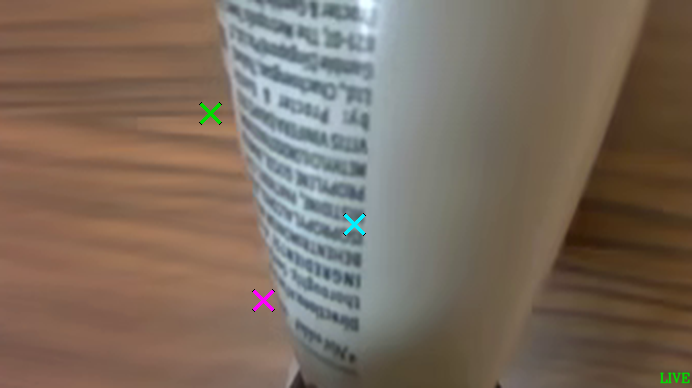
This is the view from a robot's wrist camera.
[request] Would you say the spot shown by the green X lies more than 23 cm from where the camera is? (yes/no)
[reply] No.
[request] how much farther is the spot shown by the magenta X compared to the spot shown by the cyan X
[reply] About 12.3 cm.
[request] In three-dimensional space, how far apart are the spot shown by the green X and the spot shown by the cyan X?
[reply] About 11.2 cm.
